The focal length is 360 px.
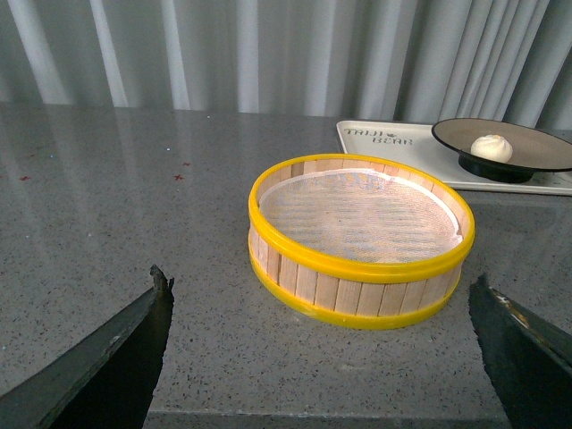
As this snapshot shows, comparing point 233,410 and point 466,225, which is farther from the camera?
point 466,225

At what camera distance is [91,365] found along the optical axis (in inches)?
2.59

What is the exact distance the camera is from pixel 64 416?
0.188 feet

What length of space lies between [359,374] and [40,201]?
0.431m

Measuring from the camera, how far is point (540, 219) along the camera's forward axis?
470 mm

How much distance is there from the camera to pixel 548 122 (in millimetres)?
830

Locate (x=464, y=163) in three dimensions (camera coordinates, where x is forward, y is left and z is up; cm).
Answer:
(59.5, -30.0, 9.5)

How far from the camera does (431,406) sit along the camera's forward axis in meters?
0.244

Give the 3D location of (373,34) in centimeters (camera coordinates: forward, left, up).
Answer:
(72.1, -17.8, 37.8)

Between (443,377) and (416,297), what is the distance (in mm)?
61

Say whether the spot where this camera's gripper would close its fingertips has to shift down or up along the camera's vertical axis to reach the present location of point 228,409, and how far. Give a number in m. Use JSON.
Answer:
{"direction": "down", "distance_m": 0.105}

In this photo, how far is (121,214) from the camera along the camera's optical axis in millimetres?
427

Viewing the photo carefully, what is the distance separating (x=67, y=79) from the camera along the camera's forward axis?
773mm

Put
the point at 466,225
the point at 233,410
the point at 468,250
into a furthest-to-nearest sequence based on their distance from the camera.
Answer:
the point at 466,225, the point at 468,250, the point at 233,410

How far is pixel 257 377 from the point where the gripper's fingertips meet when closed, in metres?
0.182

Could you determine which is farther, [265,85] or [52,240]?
[265,85]

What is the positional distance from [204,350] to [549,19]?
0.879 metres

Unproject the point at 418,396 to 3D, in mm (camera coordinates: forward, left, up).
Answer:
(250, -94, -125)

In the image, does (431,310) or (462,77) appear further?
(462,77)

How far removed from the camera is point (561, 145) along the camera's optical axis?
562mm

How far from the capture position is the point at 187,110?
79.8cm

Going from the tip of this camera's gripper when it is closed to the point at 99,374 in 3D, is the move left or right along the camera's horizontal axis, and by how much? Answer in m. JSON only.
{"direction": "left", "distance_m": 0.043}

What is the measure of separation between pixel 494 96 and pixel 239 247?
688 mm

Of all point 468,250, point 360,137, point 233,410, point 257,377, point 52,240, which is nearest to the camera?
point 233,410

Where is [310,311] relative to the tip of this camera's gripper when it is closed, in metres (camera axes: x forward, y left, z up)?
(0.199, -0.012, -0.056)

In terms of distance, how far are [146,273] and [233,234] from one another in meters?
0.104

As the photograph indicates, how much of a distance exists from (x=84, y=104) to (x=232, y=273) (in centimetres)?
69.5
